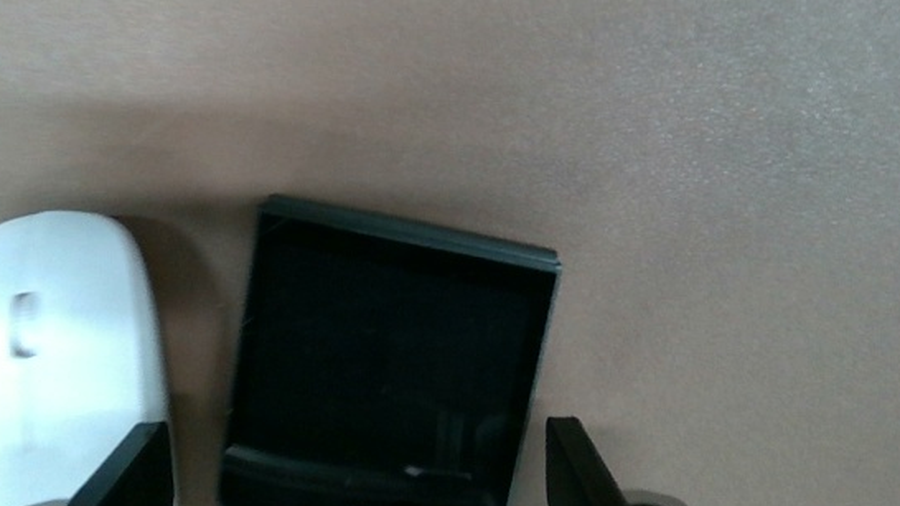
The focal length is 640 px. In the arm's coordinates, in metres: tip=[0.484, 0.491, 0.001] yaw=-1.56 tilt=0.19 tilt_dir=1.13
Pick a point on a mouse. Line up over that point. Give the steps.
Mouse: at (43, 379)
Spot straight below the gripper: (359, 432)
Offset right in the picture ≈ -0.071 m
Offset up in the picture ≈ 0.019 m
Picture right, in the arm's axes = (cos(yaw), sin(yaw)) = (cos(-1.56), sin(-1.56)) = (0.011, -1.000)
Picture up, in the arm's axes = (-sin(yaw), cos(yaw)) = (1.000, 0.011)
Move = offset right × picture right + offset up × picture up = -0.071 × (0.011, -1.000) + 0.019 × (1.000, 0.011) = (0.018, 0.071) m
Goal = tip + move = (0.484, 0.491) + (0.018, 0.071) = (0.502, 0.562) m
Length of the move = √(0.018² + 0.071²) = 0.073 m
Lined up before moving (within 0.02 m)? 0.073 ≥ 0.02, so no
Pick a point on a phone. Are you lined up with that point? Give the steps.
Phone: at (389, 379)
Spot straight below the gripper: (359, 432)
Offset right in the picture ≈ 0.010 m
Offset up in the picture ≈ 0.019 m
Picture right, in the arm's axes = (cos(yaw), sin(yaw)) = (cos(-1.56), sin(-1.56)) = (0.011, -1.000)
Picture up, in the arm's axes = (-sin(yaw), cos(yaw)) = (1.000, 0.011)
Move = offset right × picture right + offset up × picture up = 0.010 × (0.011, -1.000) + 0.019 × (1.000, 0.011) = (0.019, -0.010) m
Goal = tip + move = (0.484, 0.491) + (0.019, -0.010) = (0.503, 0.481) m
Length of the move = √(0.019² + (-0.010)²) = 0.021 m
Lined up (within 0.02 m)? 0.021 ≥ 0.02, so no
